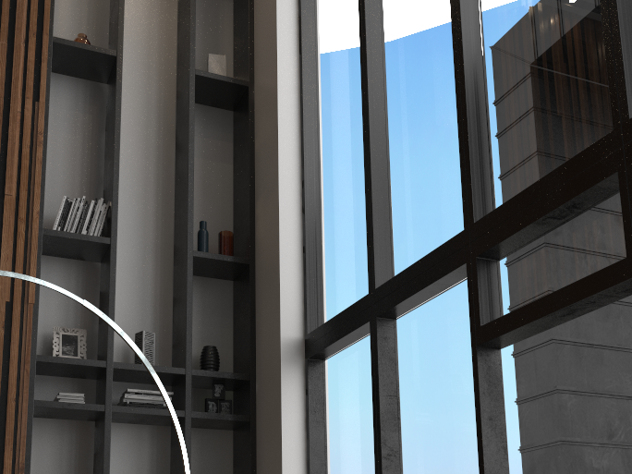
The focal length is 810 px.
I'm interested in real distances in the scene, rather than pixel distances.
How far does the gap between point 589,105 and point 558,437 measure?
151 inches

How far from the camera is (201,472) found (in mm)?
5209

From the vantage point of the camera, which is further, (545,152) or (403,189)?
(403,189)

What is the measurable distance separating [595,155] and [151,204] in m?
3.50

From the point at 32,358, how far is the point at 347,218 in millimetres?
2070

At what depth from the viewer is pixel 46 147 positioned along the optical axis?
5.28 meters

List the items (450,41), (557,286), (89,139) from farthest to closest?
(89,139) → (450,41) → (557,286)

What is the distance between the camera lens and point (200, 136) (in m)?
6.21

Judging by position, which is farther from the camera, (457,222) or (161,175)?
(161,175)

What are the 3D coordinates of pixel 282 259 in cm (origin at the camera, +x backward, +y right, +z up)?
(-522, -21, -14)

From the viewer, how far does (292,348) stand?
501 cm

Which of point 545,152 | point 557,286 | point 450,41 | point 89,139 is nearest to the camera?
point 557,286

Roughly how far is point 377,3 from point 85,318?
2.62 metres

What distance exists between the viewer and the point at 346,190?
5.11m

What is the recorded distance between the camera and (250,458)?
5.05m

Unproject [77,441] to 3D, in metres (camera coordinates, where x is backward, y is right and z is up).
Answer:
(-4.94, -1.52, -1.27)

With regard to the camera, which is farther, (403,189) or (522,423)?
(522,423)

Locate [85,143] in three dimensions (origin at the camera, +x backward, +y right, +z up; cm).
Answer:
(-578, -160, 64)

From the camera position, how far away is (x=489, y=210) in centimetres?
371

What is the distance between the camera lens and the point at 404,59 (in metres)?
4.72

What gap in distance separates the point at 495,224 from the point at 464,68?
83 centimetres

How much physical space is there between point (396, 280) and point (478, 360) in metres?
0.83

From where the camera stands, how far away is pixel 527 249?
345cm
